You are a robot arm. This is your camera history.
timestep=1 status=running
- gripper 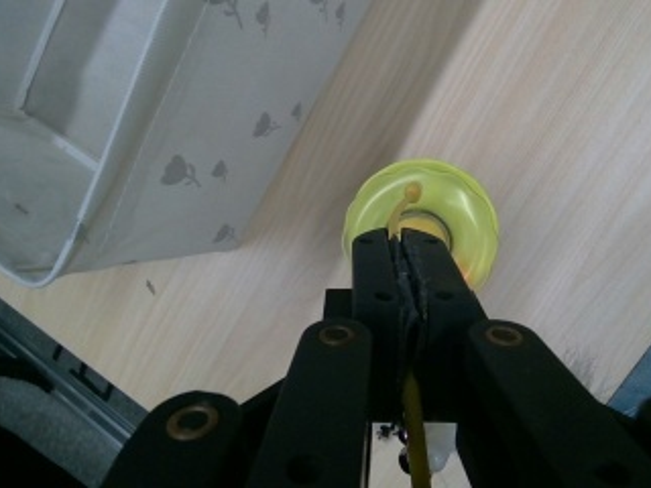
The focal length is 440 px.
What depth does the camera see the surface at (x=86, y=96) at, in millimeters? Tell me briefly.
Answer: Maybe 431 mm.
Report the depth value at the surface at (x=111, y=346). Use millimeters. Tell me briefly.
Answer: Somewhere near 453 mm.
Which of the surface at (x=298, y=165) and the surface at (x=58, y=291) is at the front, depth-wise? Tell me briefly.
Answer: Should be the surface at (x=298, y=165).
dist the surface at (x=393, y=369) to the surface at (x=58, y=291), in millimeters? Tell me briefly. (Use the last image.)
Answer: Around 476 mm.
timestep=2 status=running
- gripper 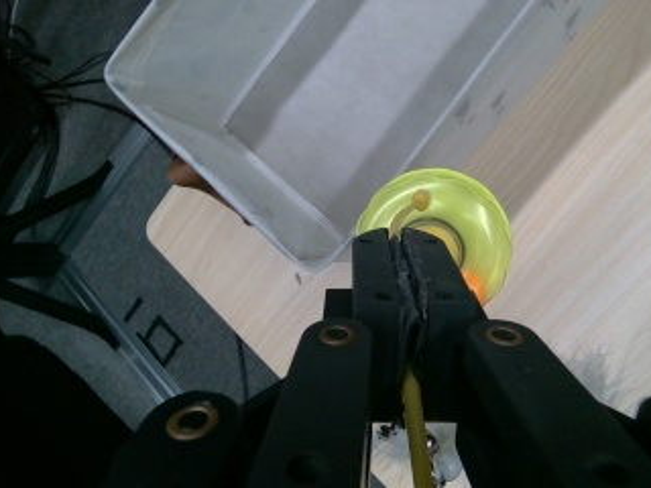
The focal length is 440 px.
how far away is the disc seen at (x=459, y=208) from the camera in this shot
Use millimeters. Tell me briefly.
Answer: 168 mm or so.
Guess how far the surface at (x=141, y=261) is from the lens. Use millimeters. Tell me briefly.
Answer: Its depth is about 1412 mm.
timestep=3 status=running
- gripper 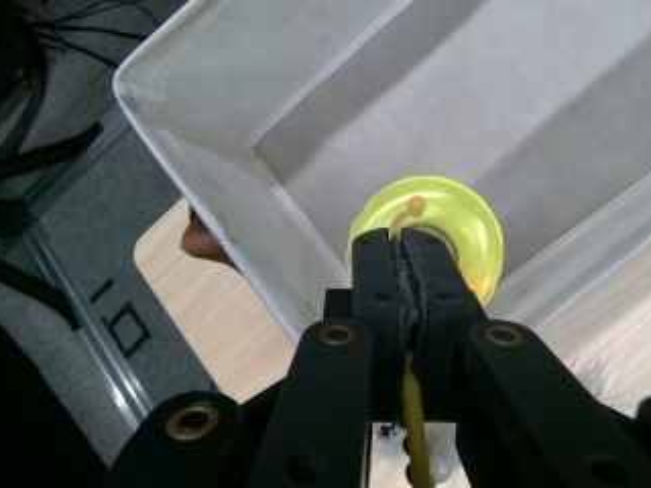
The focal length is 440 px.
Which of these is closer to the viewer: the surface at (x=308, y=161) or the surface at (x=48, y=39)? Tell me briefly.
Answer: The surface at (x=308, y=161) is closest.
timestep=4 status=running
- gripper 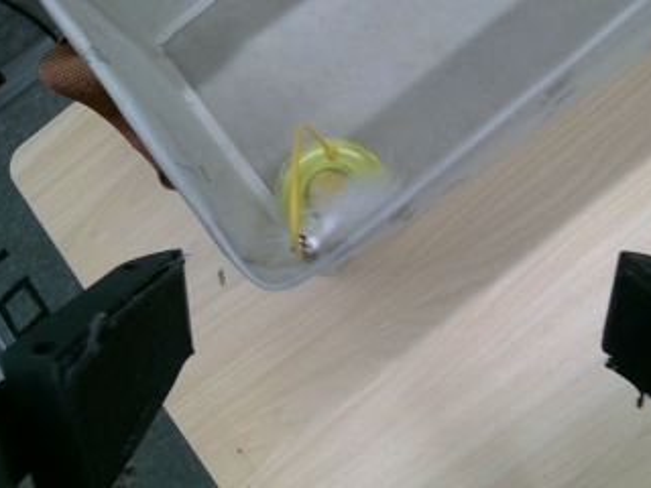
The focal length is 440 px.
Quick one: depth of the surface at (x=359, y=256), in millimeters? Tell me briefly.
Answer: About 380 mm from the camera.
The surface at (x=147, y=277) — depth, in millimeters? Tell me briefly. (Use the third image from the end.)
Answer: 1403 mm, roughly.
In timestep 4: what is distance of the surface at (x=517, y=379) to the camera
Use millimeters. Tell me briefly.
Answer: It's roughly 355 mm from the lens.
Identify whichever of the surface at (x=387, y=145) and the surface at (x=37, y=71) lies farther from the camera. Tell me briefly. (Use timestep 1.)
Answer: The surface at (x=37, y=71) lies farther out.
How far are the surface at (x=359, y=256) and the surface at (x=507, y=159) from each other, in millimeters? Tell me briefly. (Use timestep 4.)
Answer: That's roughly 151 mm.
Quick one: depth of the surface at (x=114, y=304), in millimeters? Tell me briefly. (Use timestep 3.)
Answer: The depth is 1278 mm.
